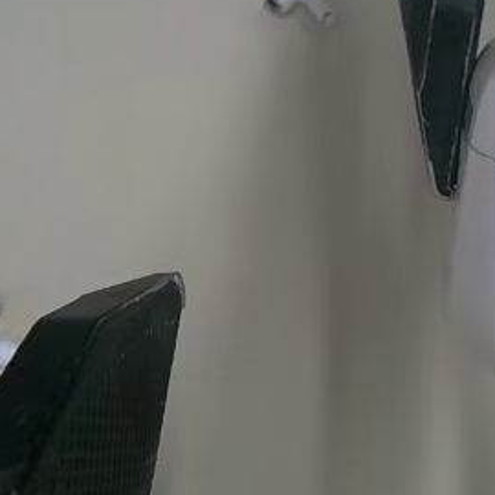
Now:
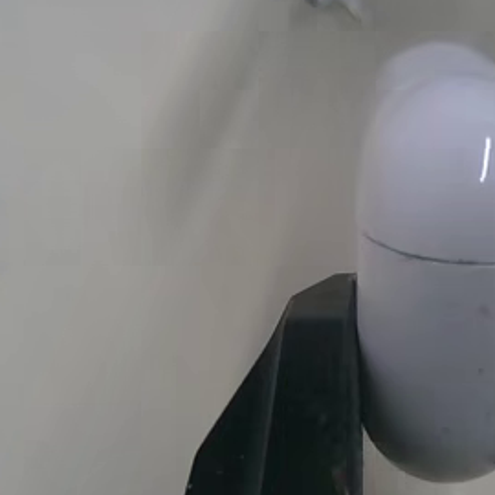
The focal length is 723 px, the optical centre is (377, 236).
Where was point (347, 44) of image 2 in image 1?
[318, 53]
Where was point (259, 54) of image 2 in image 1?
[236, 80]
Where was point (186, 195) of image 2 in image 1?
[196, 246]
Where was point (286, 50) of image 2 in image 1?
[261, 71]
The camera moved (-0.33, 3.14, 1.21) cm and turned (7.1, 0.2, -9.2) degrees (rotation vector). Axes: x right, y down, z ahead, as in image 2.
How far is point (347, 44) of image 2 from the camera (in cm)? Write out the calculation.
Same point in image 1: (318, 53)
Lens distortion: small
With the camera's turn undone = (318, 53) rotated by (-7.1, -0.2, 9.2) degrees = (339, 138)
Parallax in y = 138 - 44 = 94 px
Pixels from centre = 138 - 236 = -98 px
Depth = (focal length * move down - pixels from centre * move ahead) / parallax = (723 * 3.14 - (-98) * 1.21) / 94 = (2270.22 - (-118.58)) / 94 = 2388.8 / 94 = 25.4 cm
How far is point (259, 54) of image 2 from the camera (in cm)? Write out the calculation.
Same point in image 1: (236, 80)
Lens distortion: small
With the camera's turn undone = (236, 80) rotated by (-7.1, -0.2, 9.2) degrees = (255, 151)
Parallax in y = 151 - 54 = 97 px
Pixels from centre = 151 - 236 = -85 px
Depth = (focal length * move down - pixels from centre * move ahead) / parallax = (723 * 3.14 - (-85) * 1.21) / 97 = (2270.22 - (-102.85)) / 97 = 2373.07 / 97 = 24.5 cm
